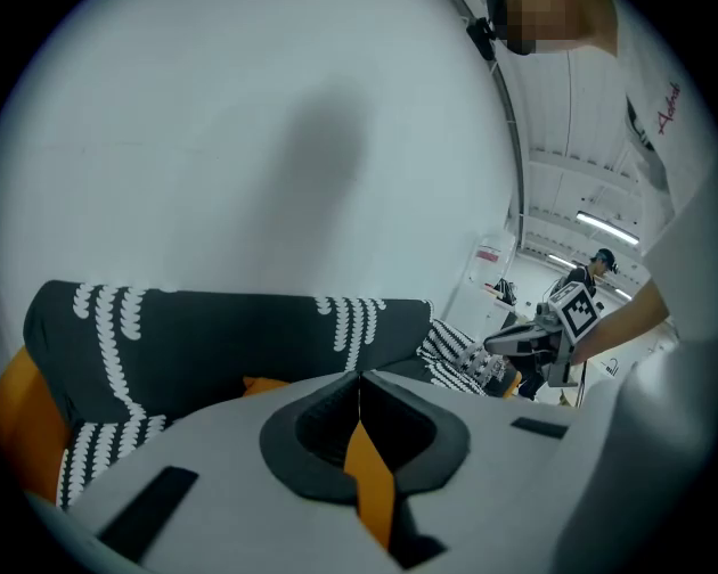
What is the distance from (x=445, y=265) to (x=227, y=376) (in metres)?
1.159

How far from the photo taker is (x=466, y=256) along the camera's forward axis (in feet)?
4.031

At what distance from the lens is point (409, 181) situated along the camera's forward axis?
1.901 feet

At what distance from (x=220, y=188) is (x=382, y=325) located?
2.142 feet

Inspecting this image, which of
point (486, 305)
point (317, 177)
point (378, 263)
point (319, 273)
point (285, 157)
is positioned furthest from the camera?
point (486, 305)

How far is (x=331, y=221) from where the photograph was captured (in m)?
0.463

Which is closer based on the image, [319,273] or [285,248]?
[285,248]

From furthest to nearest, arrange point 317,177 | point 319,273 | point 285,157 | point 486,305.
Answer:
1. point 486,305
2. point 319,273
3. point 317,177
4. point 285,157

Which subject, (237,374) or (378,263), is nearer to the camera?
(237,374)

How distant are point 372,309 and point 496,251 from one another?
1.138m

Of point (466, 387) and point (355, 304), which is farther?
point (466, 387)

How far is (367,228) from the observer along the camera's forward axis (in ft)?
1.803

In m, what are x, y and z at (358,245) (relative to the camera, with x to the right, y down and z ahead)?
(-0.002, -0.137, 0.555)

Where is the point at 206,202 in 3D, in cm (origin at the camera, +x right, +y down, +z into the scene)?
(-31.1, -17.4, 26.1)

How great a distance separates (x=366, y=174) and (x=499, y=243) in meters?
1.208

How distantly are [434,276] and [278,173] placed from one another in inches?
36.56

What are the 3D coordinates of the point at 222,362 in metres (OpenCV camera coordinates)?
(-0.307, 0.172, 0.311)

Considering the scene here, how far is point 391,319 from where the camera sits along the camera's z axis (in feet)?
2.319

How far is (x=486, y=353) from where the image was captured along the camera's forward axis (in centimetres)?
74.8

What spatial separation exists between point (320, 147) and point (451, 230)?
0.856 metres

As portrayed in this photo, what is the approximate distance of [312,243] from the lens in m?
0.454

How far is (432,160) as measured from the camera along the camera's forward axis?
0.609m

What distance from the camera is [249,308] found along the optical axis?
357mm
